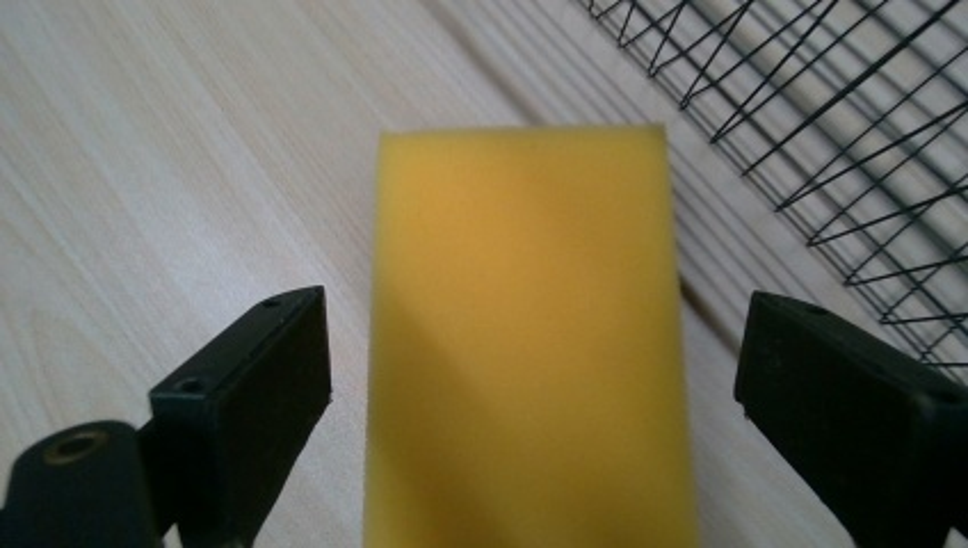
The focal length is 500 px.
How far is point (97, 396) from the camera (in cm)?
14.4
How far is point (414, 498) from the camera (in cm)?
10.4
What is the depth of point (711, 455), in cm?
13.0
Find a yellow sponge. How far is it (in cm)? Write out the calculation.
Location: (528, 439)
Endpoints: (373, 337), (679, 337)
Apparent span = 679 - 373 = 306 px
Actual span: about 6.8 cm
Distance from the camera = focal length * actual span / apparent span = 500 * 6.8 / 306 = 11.1 cm
